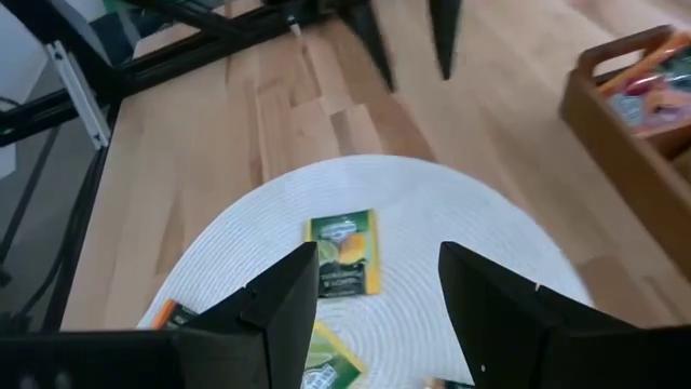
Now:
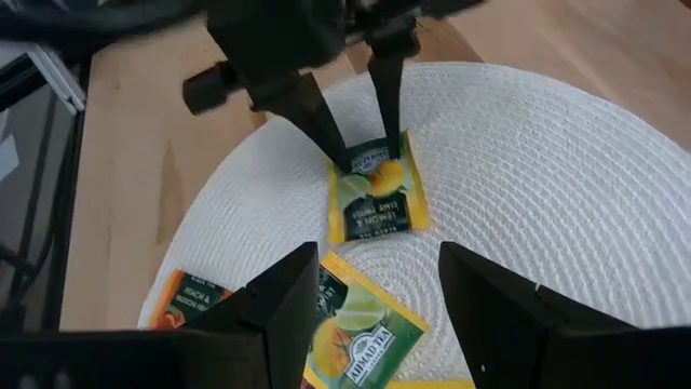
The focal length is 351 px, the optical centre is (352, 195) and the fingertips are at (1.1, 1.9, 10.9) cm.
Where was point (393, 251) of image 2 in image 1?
[347, 306]
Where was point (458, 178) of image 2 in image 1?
[406, 255]
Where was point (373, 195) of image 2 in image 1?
[339, 261]
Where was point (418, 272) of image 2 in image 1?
[363, 325]
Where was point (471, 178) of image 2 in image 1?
[415, 256]
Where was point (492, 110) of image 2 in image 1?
[438, 203]
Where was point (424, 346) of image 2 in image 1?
[360, 384]
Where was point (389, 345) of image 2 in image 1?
[332, 380]
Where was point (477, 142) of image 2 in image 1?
[424, 227]
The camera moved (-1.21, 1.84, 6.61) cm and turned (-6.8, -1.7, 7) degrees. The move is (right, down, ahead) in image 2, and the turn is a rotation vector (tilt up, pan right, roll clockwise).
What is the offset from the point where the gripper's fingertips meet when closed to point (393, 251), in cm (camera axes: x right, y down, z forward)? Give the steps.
Same point in image 1: (347, 306)
Lens distortion: small
Without the rotation = (347, 306) rotated by (6.8, 1.7, -7) degrees = (368, 261)
Disparity in x = 368 - 393 = -25 px
Pixels from centre = 368 - 352 = 16 px
Depth = (focal length · move right - pixels from centre · move ahead) / disparity = (351 · (-1.21) - 16 · 6.61) / (-25) = (-424.71 - 105.76) / (-25) = -530.47 / (-25) = 21.2 cm
Right of the camera = (x - centre x) · depth / focal length = (393 - 352) · 21.2 / 351 = 2.5 cm
Down from the camera = (y - centre y) · depth / focal length = (251 - 195) · 21.2 / 351 = 3.4 cm
From the fingertips = (right, down, depth) - fingertips = (2.5, 3.4, 21.2) - (1.1, 1.9, 10.9) = (1.4, 1.5, 10.3) cm
Between the fingers? no
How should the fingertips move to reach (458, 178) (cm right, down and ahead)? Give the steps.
Same point in image 1: (406, 255)
Lens distortion: small
Without the rotation = (406, 255) rotated by (6.8, 1.7, -7) degrees = (420, 206)
Disparity in x = 420 - 458 = -38 px
Pixels from centre = 420 - 352 = 68 px
Depth = (focal length · move right - pixels from centre · move ahead) / disparity = (351 · (-1.21) - 68 · 6.61) / (-38) = (-424.71 - 449.48) / (-38) = -874.19 / (-38) = 23.0 cm
Right of the camera = (x - centre x) · depth / focal length = (458 - 352) · 23.0 / 351 = 6.9 cm
Down from the camera = (y - centre y) · depth / focal length = (178 - 195) · 23.0 / 351 = -1.1 cm
From the fingertips = (right, down, depth) - fingertips = (6.9, -1.1, 23.0) - (1.1, 1.9, 10.9) = (5.8, -3.0, 12.1) cm
Between the fingers? no
